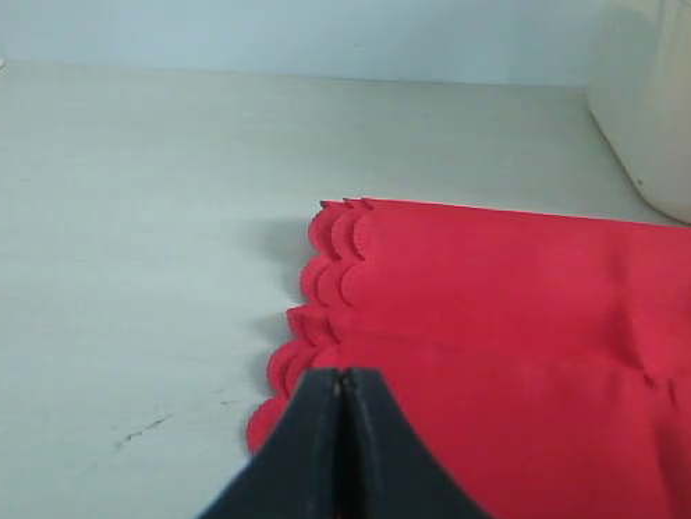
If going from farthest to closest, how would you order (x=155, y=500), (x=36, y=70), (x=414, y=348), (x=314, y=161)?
(x=36, y=70) → (x=314, y=161) → (x=414, y=348) → (x=155, y=500)

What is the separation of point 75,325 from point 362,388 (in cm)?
31.9

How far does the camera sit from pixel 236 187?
504mm

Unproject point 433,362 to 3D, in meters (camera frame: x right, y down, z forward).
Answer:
(0.046, 0.054, 0.362)

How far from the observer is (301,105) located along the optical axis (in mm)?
617

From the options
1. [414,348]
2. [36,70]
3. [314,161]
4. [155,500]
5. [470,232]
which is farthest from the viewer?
[36,70]

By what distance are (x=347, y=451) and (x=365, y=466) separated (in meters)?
0.01

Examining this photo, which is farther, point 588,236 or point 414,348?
point 588,236

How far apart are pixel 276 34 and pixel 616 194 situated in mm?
340

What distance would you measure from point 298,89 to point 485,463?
425mm

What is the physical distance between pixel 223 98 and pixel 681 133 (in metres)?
0.38

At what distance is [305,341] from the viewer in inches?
14.72

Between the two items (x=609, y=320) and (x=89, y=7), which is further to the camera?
(x=89, y=7)

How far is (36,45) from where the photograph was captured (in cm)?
66.0

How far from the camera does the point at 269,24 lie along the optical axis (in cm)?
63.8

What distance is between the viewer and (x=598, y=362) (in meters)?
0.37

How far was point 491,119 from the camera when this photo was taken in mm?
607

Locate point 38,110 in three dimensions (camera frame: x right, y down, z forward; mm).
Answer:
(-268, -129, 596)

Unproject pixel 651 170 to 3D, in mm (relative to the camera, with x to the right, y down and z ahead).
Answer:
(219, -64, 495)

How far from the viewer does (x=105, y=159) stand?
20.90 inches

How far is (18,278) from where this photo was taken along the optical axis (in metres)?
0.42

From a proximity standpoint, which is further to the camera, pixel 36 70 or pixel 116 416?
pixel 36 70

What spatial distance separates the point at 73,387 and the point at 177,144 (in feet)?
0.84
